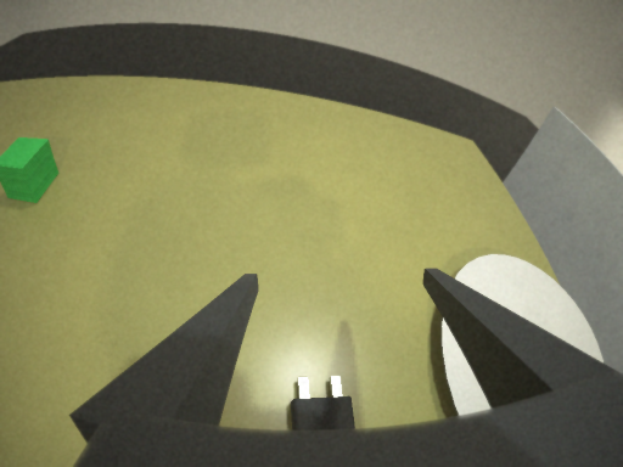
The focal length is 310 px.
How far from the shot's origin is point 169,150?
12.59 inches

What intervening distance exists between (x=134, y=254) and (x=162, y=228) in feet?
0.117

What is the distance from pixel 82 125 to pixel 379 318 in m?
0.416

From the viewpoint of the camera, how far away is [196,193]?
0.936ft

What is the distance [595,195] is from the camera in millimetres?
399

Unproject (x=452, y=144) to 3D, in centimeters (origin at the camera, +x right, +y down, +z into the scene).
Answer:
(25.3, -16.1, 51.2)

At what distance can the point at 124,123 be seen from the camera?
1.105ft

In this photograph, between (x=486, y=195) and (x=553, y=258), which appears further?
(x=553, y=258)

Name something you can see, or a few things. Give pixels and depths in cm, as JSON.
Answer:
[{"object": "plug", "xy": [321, 409], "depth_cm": 17.3}, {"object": "cube", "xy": [27, 169], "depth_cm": 20.1}]

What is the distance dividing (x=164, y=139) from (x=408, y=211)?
29.5cm

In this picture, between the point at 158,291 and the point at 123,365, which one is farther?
the point at 158,291

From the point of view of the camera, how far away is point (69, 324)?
17.3 centimetres

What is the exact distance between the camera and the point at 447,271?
29.6 centimetres

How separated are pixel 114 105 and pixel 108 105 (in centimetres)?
1.0

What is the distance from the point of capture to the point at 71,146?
28.8 centimetres

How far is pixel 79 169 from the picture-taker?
0.881 ft

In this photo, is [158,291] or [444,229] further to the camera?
[444,229]

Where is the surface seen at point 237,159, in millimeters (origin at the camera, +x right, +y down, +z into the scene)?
(-81, -81, 333)
